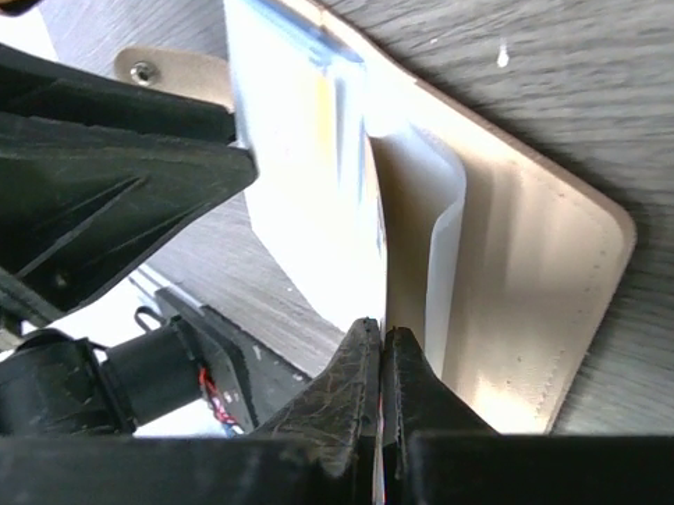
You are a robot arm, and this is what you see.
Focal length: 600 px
What distance separates the spot at (265, 221) from the camera? 9.0in
The spot at (456, 344) is how far from the camera? 6.0in
From this vantage point, how far off is the spot at (294, 381)? 12.2in
quick check: the spot at (81, 141) or the spot at (630, 31) closer to cam? the spot at (630, 31)
Tell me how far it is between the spot at (174, 75) and the spot at (265, 221). 2.8in
